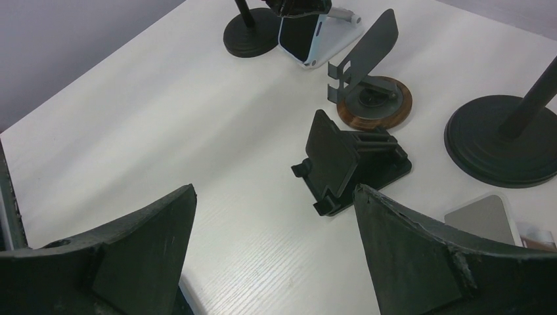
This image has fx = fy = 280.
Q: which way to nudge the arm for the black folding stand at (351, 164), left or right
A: right
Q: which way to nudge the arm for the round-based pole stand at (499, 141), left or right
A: right
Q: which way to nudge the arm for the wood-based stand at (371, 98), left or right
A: right
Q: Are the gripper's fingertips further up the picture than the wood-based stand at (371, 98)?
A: no
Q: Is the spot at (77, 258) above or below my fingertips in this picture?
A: below
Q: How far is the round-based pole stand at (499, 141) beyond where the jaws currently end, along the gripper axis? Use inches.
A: about 4.8 in
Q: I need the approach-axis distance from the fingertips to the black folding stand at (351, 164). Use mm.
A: about 69 mm
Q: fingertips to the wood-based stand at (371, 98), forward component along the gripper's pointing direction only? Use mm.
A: about 205 mm
